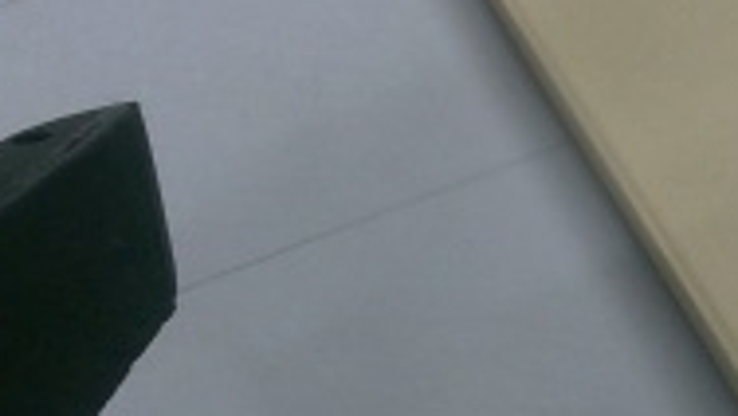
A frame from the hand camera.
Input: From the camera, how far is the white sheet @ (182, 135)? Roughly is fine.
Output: ~20 centimeters
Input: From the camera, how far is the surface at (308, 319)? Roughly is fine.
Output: ~17 centimeters
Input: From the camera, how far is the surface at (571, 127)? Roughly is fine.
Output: ~18 centimeters
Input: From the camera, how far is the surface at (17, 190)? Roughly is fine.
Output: ~7 centimeters
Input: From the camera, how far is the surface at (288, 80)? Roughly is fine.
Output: ~20 centimeters
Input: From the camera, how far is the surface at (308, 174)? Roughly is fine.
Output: ~19 centimeters
